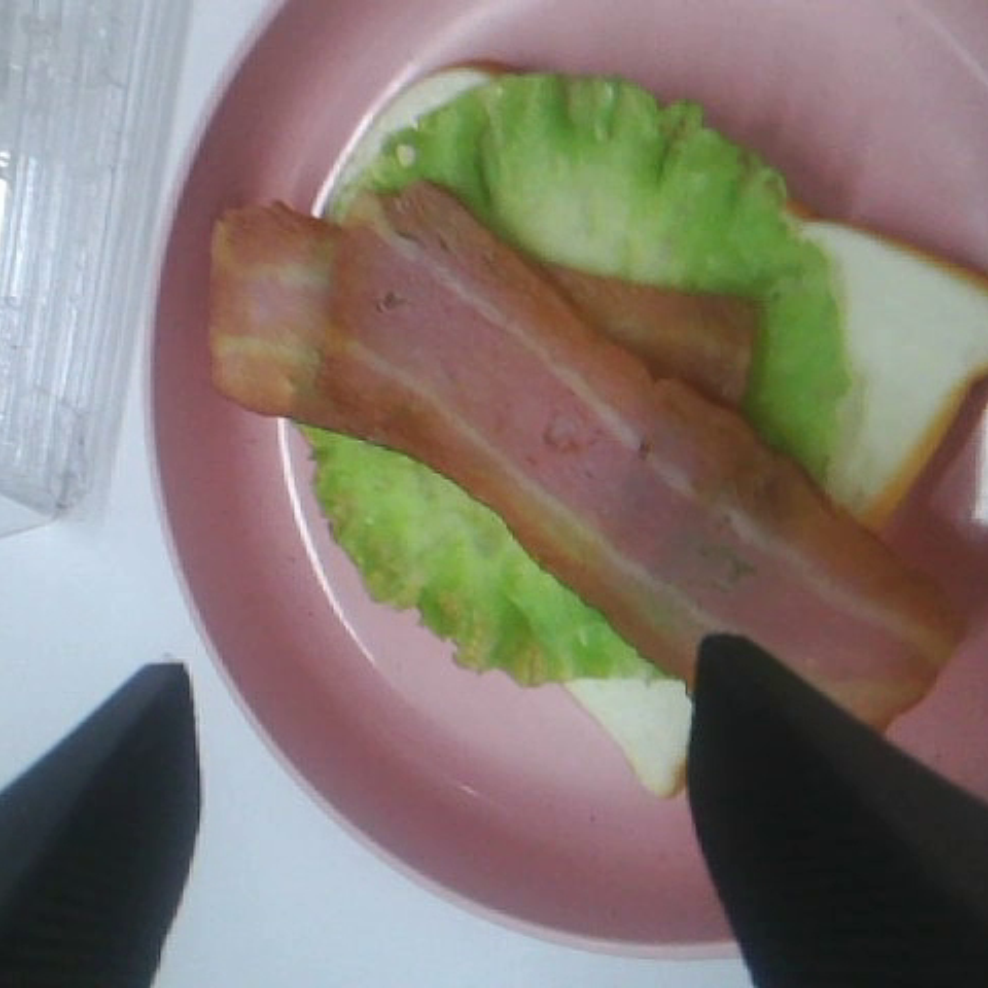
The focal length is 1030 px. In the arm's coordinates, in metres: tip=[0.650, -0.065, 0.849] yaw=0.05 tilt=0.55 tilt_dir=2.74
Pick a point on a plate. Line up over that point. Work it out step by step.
Plate: at (914, 122)
Spot straight below the gripper: (615, 579)
Gap right in the picture ≈ 0.042 m
Gap up in the picture ≈ 0.081 m
Picture right, in the arm's axes = (cos(yaw), sin(yaw)) = (cos(0.05), sin(0.05)) = (0.999, 0.050)
Picture up, in the arm's axes = (-sin(yaw), cos(yaw)) = (-0.050, 0.999)
Move = gap right × picture right + gap up × picture up = 0.042 × (0.999, 0.050) + 0.081 × (-0.050, 0.999) = (0.038, 0.083) m
Goal = tip + move = (0.650, -0.065) + (0.038, 0.083) = (0.688, 0.018) m
Length of the move = √(0.038² + 0.083²) = 0.091 m
Lined up before the move (within 0.02 m)? 0.091 ≥ 0.02, so no
